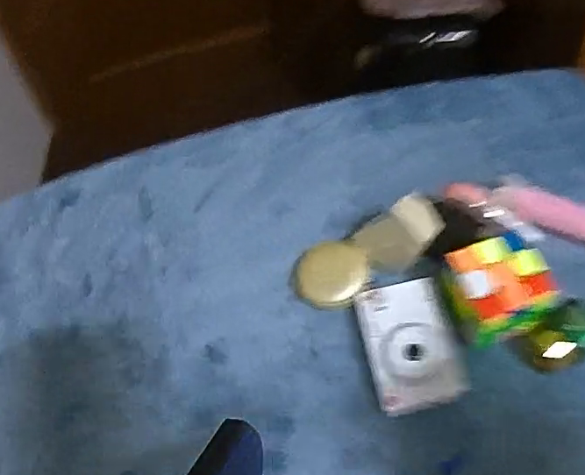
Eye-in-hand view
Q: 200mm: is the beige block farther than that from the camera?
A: yep
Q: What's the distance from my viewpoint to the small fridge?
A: no small fridge visible
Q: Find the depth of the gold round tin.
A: 372mm
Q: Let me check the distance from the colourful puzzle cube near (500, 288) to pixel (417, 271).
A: 80mm
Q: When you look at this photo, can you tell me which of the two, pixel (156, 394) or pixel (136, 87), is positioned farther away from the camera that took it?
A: pixel (136, 87)
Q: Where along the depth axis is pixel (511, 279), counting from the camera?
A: 305mm
